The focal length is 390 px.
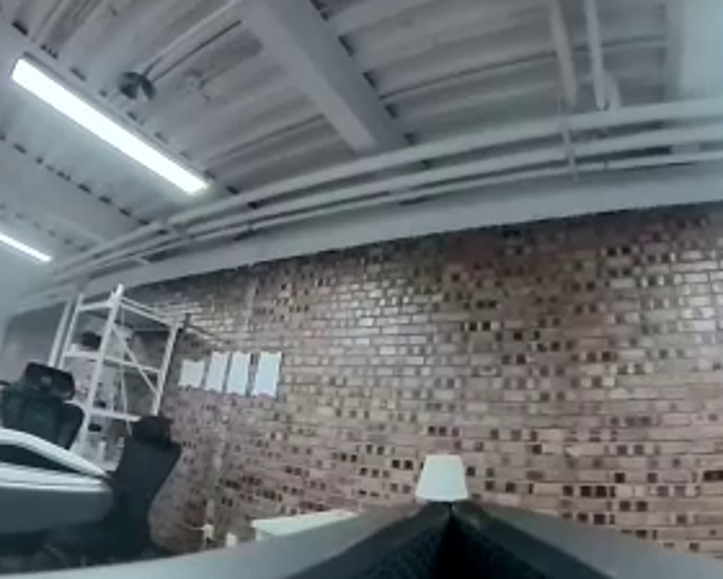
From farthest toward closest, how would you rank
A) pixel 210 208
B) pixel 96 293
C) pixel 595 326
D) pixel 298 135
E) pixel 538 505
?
pixel 96 293 → pixel 210 208 → pixel 298 135 → pixel 595 326 → pixel 538 505

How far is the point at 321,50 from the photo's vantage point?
1553 millimetres

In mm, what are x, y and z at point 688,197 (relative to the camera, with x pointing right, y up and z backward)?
(1558, 471, -1440)

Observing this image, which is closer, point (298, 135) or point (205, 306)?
point (298, 135)

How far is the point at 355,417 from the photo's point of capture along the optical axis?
2.004 metres

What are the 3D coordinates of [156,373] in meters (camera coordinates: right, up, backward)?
(-1.643, -0.645, -3.002)

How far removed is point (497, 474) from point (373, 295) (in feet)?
3.837

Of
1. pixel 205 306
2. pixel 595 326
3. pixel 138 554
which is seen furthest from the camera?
pixel 205 306

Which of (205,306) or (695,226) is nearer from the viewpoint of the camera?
(695,226)

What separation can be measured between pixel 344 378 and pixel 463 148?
1.345 meters

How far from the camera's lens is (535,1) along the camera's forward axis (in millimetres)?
1285

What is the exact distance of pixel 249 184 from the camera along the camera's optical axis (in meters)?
2.964

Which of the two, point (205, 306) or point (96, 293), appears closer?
point (205, 306)

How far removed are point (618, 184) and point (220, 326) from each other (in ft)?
9.014

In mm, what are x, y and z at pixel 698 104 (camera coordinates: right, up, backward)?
(1324, 786, -1118)

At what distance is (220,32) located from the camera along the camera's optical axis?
1.726m

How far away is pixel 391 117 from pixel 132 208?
109.11 inches

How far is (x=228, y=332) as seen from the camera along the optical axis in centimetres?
280.9

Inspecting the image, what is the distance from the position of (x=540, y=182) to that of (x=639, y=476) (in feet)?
5.068

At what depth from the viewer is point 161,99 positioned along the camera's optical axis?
2.208 m

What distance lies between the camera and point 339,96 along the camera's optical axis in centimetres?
167.2

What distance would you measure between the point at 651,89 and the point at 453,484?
2.098m

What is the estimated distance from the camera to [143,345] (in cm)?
339.2
